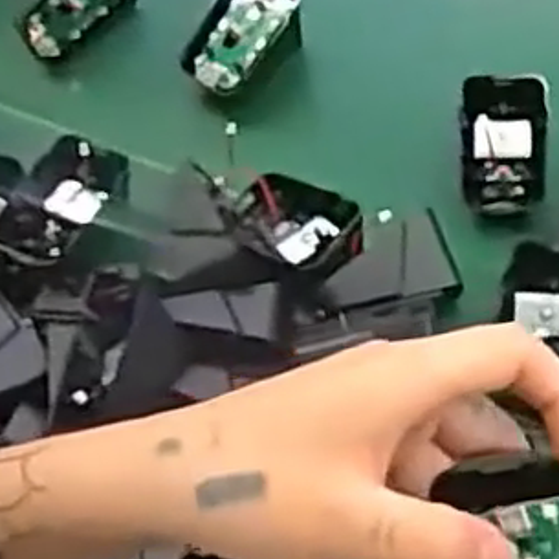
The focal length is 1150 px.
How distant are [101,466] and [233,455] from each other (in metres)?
0.044

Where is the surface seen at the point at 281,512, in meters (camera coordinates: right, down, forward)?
(0.001, 0.065, 0.327)

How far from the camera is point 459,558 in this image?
0.320m

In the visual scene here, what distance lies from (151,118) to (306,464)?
404mm

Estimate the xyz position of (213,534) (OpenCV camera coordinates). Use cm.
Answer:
(-1.8, 7.3, 33.9)

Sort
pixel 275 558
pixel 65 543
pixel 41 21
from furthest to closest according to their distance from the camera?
pixel 41 21 > pixel 65 543 > pixel 275 558

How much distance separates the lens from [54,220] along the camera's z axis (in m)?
0.588

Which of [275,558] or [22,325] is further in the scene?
[22,325]

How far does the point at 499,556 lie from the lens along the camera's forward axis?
32.8 cm

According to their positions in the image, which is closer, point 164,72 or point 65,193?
point 65,193

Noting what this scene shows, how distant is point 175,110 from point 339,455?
1.312ft

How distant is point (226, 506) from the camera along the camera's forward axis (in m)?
0.330

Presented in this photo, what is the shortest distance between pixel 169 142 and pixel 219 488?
1.296 ft

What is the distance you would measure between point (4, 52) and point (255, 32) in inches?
6.52

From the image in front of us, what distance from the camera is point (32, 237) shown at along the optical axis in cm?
57.3

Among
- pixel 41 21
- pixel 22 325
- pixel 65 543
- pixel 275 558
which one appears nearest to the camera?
pixel 275 558

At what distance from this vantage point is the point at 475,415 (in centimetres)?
36.8

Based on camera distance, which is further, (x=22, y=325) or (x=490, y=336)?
(x=22, y=325)

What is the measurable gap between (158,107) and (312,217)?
175mm

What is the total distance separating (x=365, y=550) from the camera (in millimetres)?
322

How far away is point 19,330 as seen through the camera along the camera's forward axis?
0.562m

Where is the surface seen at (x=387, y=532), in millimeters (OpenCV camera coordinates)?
(30, 70, 320)

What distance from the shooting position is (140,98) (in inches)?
27.34
